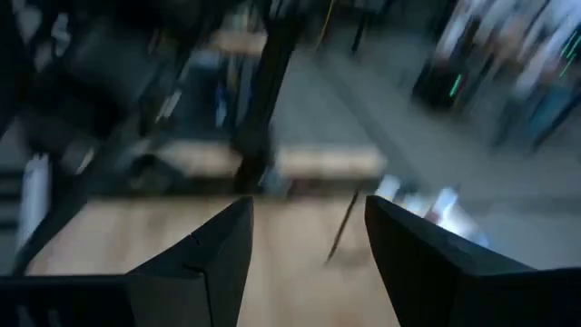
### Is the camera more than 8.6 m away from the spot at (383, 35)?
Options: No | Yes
No

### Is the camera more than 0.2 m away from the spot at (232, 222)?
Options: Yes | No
No

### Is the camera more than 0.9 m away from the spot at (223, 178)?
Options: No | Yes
No

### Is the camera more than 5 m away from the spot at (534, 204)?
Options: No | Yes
No

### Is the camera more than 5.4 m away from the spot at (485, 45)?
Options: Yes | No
No

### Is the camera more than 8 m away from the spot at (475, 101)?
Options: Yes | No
No

